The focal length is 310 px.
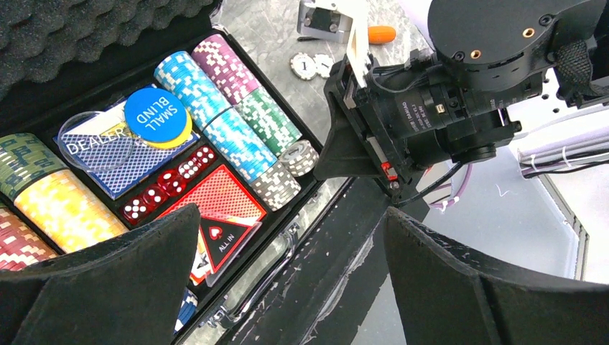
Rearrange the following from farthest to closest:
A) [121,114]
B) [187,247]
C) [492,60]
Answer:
1. [121,114]
2. [492,60]
3. [187,247]

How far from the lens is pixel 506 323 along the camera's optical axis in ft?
0.196

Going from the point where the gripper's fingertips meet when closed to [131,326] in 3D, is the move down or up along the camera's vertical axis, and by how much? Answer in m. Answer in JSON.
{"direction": "down", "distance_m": 0.027}

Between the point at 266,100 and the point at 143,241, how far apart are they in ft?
0.803

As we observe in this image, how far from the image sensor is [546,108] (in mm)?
332

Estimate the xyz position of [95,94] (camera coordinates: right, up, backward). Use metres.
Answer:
(-0.169, 0.065, -0.249)

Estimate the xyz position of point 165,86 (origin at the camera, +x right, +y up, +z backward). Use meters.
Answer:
(-0.128, 0.082, -0.287)

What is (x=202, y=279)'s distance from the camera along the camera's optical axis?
0.869 ft

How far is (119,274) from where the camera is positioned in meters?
0.082

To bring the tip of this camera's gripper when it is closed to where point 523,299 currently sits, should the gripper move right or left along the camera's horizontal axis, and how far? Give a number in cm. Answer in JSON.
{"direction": "right", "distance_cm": 4.6}

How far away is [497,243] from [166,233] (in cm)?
59.7

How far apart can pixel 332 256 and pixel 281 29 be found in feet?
1.001

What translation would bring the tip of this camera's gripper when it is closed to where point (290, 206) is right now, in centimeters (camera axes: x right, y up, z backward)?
(-0.7, -1.5, -16.1)

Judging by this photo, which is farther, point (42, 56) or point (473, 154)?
point (473, 154)

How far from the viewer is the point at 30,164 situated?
211 millimetres

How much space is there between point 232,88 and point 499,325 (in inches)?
11.66

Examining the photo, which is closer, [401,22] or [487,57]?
[487,57]

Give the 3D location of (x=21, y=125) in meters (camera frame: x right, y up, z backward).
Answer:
(-0.203, 0.035, -0.220)

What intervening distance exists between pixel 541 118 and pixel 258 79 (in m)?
0.316

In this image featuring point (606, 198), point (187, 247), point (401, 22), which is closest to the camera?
point (187, 247)

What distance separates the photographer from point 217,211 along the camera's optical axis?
286mm

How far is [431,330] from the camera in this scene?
0.093m

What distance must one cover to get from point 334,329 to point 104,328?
308 mm

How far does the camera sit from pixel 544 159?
2.078ft

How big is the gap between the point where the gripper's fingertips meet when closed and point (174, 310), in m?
0.064

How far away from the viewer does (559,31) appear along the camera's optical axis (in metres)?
0.158

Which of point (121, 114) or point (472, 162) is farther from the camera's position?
point (472, 162)
